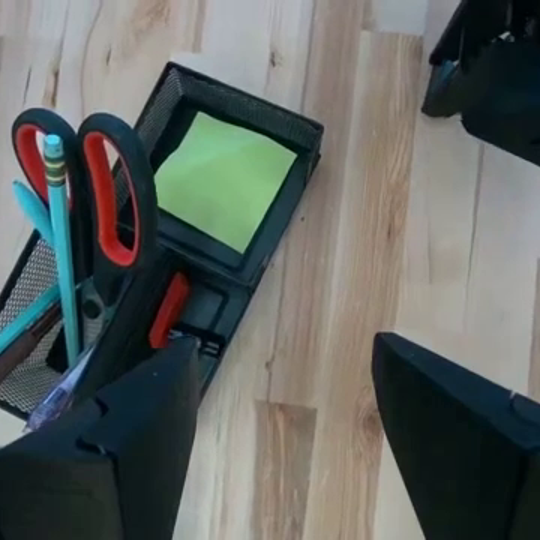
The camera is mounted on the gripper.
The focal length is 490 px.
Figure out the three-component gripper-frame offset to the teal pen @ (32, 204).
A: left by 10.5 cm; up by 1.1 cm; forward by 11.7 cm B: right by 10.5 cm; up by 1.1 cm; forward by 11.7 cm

A

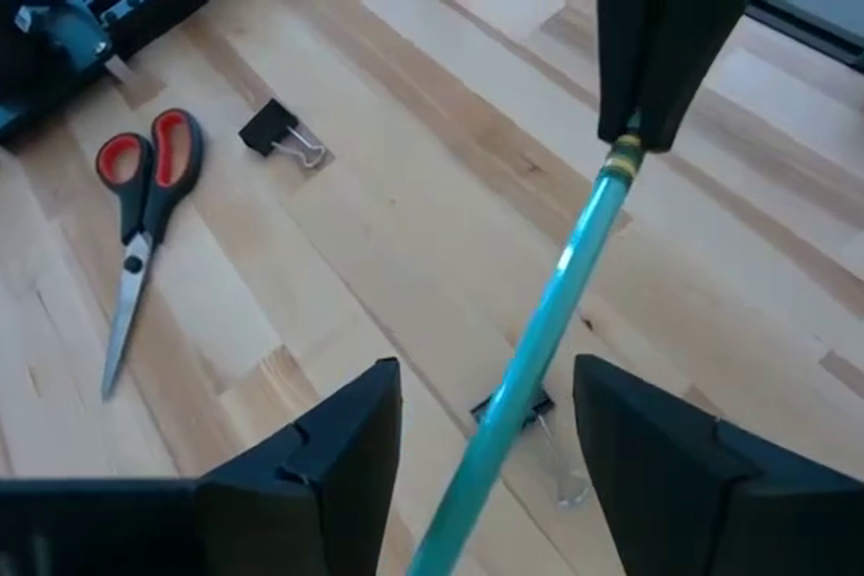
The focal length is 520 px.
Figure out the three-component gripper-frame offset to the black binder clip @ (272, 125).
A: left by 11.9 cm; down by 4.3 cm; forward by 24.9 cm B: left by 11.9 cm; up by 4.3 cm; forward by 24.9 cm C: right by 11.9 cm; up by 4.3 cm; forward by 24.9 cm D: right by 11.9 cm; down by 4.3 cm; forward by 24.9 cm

B

